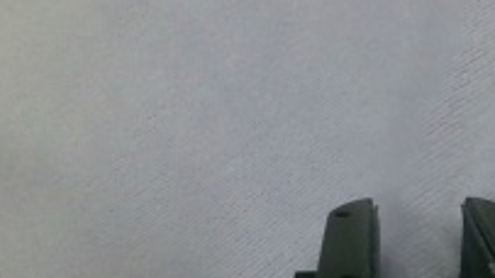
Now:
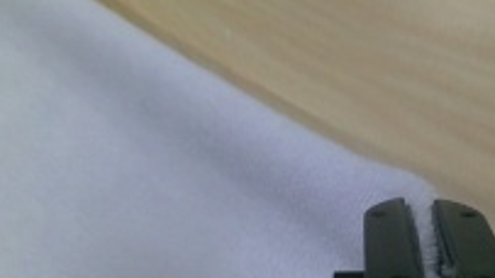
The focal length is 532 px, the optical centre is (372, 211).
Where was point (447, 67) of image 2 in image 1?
out of view
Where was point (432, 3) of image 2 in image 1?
out of view
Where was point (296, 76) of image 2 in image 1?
out of view
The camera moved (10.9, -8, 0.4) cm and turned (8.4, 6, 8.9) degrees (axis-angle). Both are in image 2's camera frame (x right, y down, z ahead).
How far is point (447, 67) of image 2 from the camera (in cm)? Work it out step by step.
In image 1: out of view, so can't triangulate
Depth by eye ≈ 17.2 cm
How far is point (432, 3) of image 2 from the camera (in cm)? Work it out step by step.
In image 1: out of view, so can't triangulate
Depth by eye ≈ 18.9 cm
